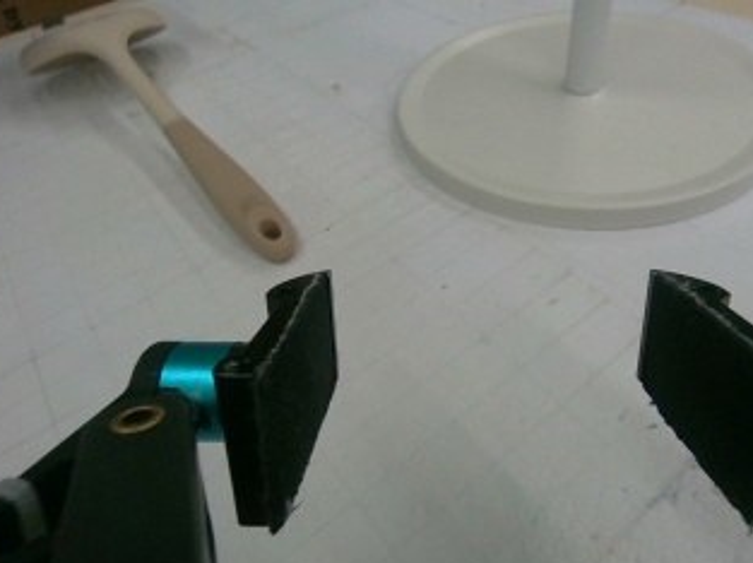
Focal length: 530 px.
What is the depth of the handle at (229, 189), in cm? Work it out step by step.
Physical span: about 2.1 cm
Endpoints: (215, 204), (246, 173)
Apparent span = sqrt((246 - 215)^2 + (204 - 173)^2) = 44 px
Distance = focal length * physical span / apparent span = 530 * 2.1 / 44 = 25.3 cm
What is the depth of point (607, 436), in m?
0.168
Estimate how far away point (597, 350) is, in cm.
19.0
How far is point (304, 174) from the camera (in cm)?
28.2
